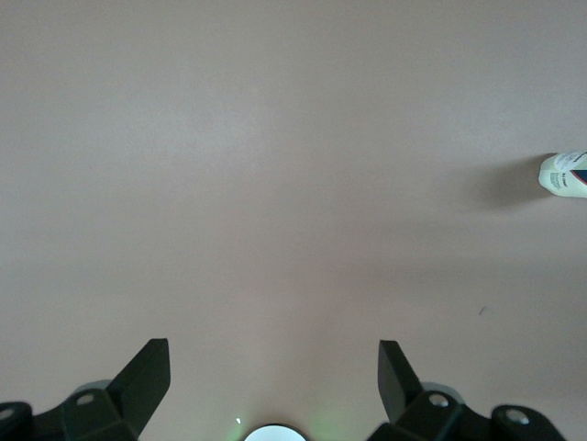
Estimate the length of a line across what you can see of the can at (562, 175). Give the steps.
True size ≈ 6.7 cm
Endpoints: (562, 153), (562, 196)
Size in pixels = 196 - 153 = 43 px
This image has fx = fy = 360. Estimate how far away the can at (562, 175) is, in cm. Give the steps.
Distance = focal length × true size / size in pixels = 360 × 6.7 / 43 = 56.1 cm
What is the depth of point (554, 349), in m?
0.66
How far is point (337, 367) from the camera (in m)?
0.68
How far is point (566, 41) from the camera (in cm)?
58.1
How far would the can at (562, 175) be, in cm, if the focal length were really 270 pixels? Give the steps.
Distance = focal length × true size / size in pixels = 270 × 6.7 / 43 = 42.1 cm
